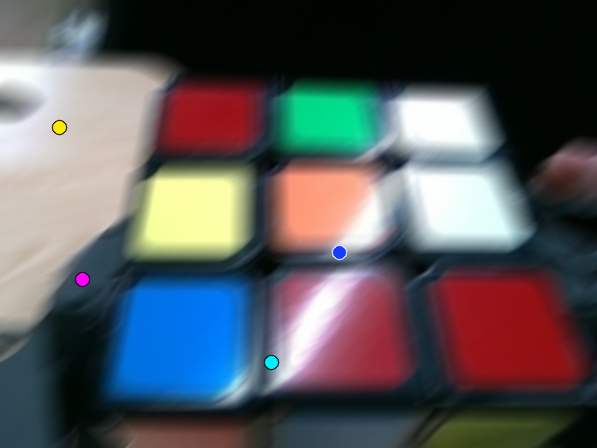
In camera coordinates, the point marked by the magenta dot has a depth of 8 centimeters.
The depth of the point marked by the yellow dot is 39 centimeters.
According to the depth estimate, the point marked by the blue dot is 8 centimeters from the camera.
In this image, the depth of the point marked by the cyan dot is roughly 7 centimeters.
